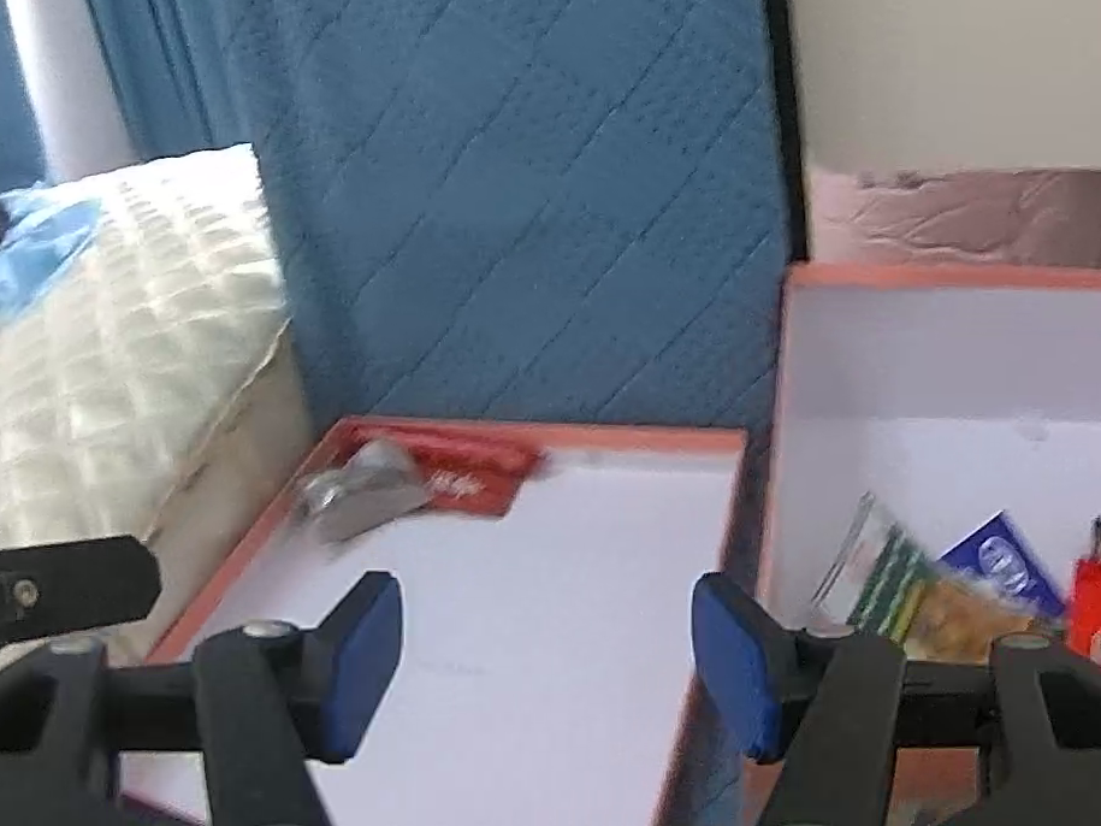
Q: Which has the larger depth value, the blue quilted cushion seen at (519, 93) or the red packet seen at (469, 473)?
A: I think the red packet.
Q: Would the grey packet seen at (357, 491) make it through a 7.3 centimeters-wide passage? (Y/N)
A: Y
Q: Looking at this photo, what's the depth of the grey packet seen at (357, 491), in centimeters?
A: Roughly 58.1 centimeters.
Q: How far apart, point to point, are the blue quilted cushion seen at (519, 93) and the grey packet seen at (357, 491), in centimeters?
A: Somewhere around 27.5 centimeters.
